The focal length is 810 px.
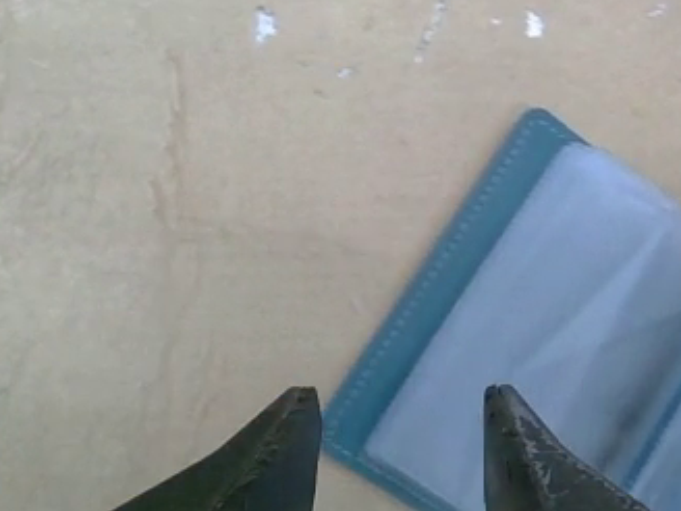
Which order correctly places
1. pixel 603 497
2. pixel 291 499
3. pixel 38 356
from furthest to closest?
1. pixel 38 356
2. pixel 291 499
3. pixel 603 497

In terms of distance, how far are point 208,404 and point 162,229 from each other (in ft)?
0.144

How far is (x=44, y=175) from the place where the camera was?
0.201 meters

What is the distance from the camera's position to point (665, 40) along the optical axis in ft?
0.715

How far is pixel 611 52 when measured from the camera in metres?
0.216

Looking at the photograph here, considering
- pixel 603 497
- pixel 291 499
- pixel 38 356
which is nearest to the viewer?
pixel 603 497

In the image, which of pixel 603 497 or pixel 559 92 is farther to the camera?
pixel 559 92

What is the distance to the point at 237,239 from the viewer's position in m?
0.205

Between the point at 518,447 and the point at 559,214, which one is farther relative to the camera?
the point at 559,214

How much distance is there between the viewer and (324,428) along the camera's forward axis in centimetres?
20.3

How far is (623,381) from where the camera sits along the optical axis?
20.3 cm

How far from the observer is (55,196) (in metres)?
0.201

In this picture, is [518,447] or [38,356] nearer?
[518,447]

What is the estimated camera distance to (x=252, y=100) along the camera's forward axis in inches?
8.14

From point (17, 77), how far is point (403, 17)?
9.5 cm

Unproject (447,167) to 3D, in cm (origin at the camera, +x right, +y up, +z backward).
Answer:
(2.8, 2.3, -21.1)

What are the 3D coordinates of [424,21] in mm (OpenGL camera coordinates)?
(22, 61, -212)

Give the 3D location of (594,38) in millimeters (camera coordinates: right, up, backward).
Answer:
(70, 60, -216)

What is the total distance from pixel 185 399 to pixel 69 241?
0.047 m

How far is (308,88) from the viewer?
20.8 cm

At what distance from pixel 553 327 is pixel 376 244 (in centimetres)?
5.0

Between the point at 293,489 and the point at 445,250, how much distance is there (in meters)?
0.102
